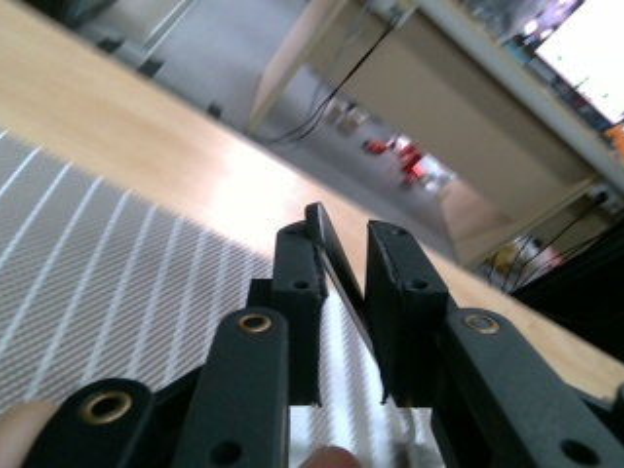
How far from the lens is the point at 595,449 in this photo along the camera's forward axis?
48 mm

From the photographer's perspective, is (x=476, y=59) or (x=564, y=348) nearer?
(x=564, y=348)

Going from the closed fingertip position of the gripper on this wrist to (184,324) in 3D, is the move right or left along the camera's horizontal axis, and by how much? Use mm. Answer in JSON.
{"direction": "left", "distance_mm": 58}

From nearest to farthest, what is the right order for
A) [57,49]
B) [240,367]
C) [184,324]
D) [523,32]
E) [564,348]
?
[240,367] → [184,324] → [57,49] → [564,348] → [523,32]

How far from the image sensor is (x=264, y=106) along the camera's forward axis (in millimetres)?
1573

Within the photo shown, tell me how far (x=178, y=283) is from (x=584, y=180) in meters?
1.855

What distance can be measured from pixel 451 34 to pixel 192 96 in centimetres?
91.8

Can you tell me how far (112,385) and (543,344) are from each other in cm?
38.8

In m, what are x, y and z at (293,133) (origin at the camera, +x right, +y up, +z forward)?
(-0.080, 0.424, 1.787)

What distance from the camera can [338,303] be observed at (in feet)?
0.757

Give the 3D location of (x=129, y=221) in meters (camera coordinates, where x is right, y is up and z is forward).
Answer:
(-0.079, 0.005, 0.181)

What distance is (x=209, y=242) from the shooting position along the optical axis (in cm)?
20.2

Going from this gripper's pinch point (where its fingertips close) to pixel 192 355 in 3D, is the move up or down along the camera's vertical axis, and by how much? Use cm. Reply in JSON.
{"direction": "down", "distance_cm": 3.9}

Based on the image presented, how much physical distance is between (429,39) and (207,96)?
829 millimetres

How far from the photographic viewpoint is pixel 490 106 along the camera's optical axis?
1.477 meters

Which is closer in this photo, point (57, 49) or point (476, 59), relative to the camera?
point (57, 49)

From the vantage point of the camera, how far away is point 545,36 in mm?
1639

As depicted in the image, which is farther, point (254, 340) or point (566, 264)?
point (566, 264)

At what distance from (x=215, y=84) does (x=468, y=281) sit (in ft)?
5.241

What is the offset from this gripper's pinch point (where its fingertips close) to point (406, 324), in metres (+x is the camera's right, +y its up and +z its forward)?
(0.010, -0.009, -0.036)

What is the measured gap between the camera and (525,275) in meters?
2.181

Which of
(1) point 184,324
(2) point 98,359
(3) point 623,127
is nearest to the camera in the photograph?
(2) point 98,359

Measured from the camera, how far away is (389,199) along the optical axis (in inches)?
78.88

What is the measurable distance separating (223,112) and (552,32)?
4.260ft

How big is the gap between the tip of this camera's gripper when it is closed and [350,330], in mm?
119

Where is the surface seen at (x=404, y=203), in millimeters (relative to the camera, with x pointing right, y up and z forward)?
(449, 147, 2073)

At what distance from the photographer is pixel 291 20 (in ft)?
9.037
